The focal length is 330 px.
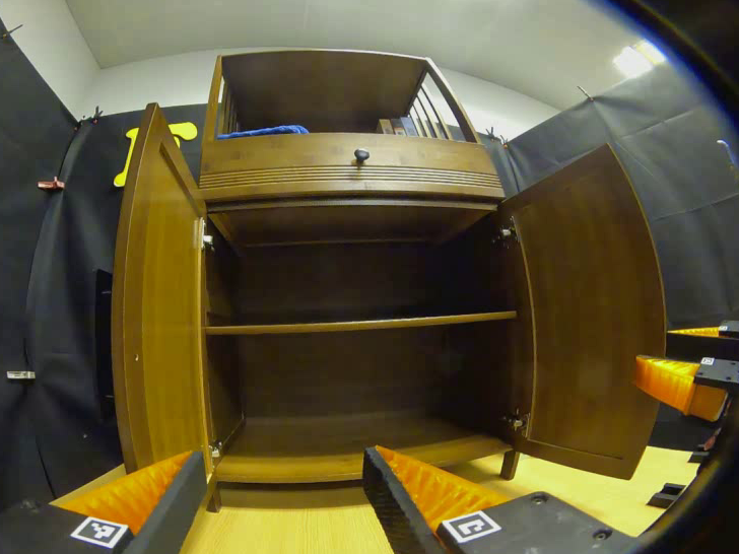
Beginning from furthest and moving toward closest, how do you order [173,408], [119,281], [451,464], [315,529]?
1. [451,464]
2. [315,529]
3. [173,408]
4. [119,281]

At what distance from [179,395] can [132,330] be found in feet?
0.517

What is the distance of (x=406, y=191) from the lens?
0.576m

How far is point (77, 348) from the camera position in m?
0.664

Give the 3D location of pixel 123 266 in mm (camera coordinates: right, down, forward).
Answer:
(-189, -13, 200)

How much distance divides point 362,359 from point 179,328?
0.610 m

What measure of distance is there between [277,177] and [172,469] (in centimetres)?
52.8

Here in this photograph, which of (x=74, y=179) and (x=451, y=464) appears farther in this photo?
(x=74, y=179)

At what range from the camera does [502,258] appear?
2.006 ft

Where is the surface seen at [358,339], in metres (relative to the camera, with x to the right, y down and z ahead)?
(-0.026, 0.196, 0.894)

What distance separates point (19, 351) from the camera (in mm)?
492

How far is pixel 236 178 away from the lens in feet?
1.681

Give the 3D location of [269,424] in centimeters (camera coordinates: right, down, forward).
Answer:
(-25.4, 46.2, 77.4)

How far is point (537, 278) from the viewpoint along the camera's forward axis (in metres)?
0.513

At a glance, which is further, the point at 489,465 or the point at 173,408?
the point at 489,465

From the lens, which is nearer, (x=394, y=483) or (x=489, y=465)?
(x=394, y=483)

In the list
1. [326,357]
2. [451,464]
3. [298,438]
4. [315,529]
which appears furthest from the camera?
[326,357]

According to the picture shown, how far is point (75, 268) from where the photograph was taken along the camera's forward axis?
0.709 m

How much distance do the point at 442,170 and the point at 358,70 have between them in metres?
0.502

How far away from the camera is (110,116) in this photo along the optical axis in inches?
34.67

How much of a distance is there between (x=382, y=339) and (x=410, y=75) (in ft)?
2.957

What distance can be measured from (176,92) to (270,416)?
1.575 metres

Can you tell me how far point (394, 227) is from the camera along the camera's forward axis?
778 mm
